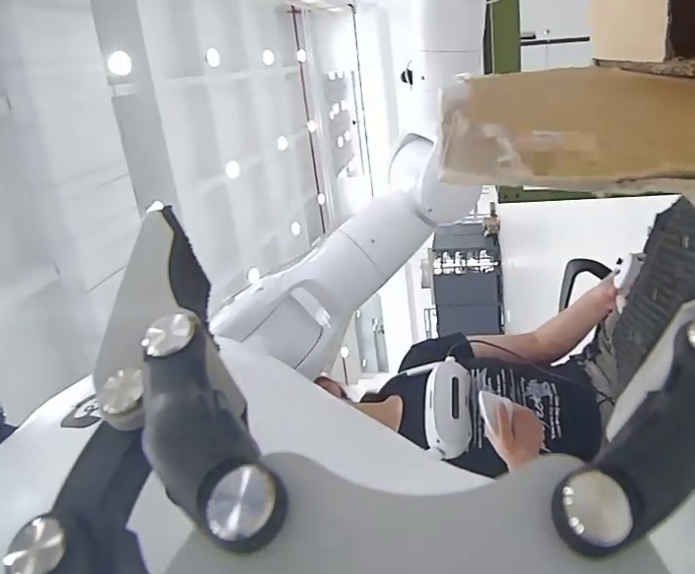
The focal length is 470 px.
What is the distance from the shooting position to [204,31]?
5.396m

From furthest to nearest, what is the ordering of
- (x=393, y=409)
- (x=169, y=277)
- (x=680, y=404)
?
(x=393, y=409), (x=169, y=277), (x=680, y=404)

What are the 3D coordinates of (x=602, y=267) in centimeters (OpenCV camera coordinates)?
(56.1, -3.3, 99.4)

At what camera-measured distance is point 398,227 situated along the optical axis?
571mm

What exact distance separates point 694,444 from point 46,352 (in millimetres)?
5388

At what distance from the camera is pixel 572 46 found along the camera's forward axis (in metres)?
1.586

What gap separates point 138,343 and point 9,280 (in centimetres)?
511.1

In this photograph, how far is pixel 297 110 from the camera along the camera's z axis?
7108 mm

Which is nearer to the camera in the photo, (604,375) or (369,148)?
(604,375)

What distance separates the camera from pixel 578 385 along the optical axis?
85.3cm

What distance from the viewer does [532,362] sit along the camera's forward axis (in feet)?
3.050

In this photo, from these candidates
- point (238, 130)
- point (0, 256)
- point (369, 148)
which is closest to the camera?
point (0, 256)

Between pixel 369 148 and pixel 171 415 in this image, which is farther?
pixel 369 148

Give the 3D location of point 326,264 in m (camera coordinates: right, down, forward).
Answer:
(-0.029, -0.029, 0.574)

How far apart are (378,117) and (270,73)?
65.46 inches

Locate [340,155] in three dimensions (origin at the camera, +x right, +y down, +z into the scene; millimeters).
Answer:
(-217, -2104, 7442)

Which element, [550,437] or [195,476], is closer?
[195,476]

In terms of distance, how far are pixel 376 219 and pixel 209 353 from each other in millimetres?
495

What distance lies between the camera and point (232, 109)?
5.978 metres

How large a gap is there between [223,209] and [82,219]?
1754 mm

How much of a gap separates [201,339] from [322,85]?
771.6 cm

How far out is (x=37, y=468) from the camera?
1.063 feet

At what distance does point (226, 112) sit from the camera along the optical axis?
5896 mm
